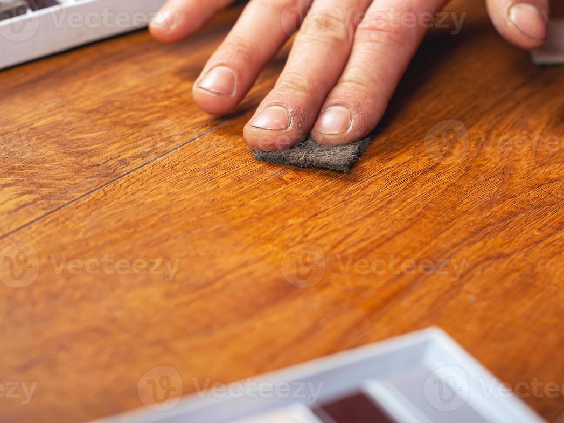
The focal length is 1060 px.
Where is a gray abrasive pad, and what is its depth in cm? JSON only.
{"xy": [318, 154], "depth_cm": 37.6}
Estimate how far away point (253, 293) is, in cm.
32.6
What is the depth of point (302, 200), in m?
0.363
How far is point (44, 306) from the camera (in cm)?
31.8
